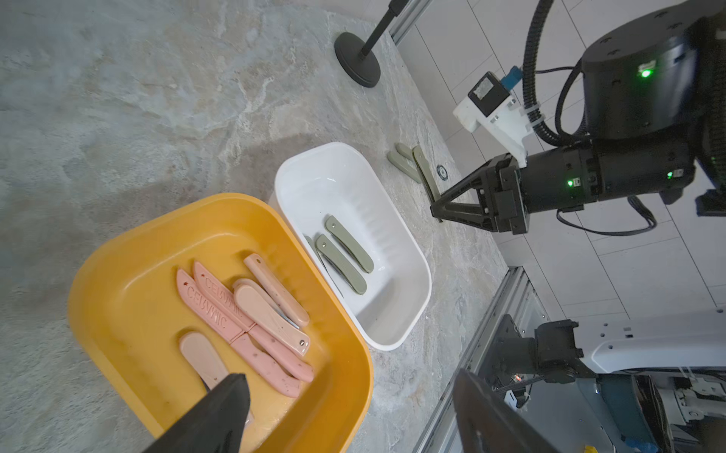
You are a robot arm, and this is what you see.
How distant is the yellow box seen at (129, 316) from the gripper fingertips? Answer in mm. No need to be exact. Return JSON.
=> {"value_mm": 223}
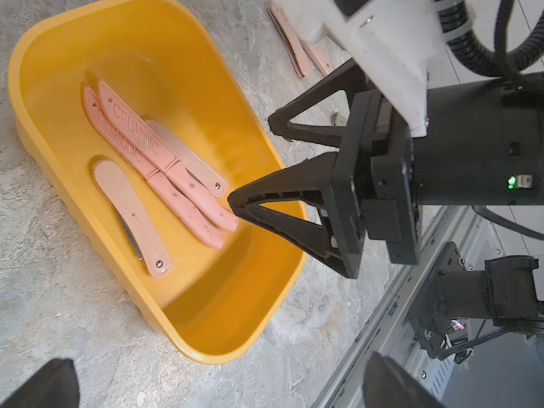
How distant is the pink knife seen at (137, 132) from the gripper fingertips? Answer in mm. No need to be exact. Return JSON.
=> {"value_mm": 219}
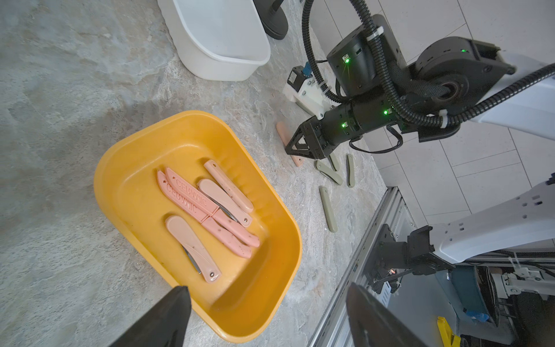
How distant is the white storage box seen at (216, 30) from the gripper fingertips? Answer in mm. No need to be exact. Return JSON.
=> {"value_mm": 432}
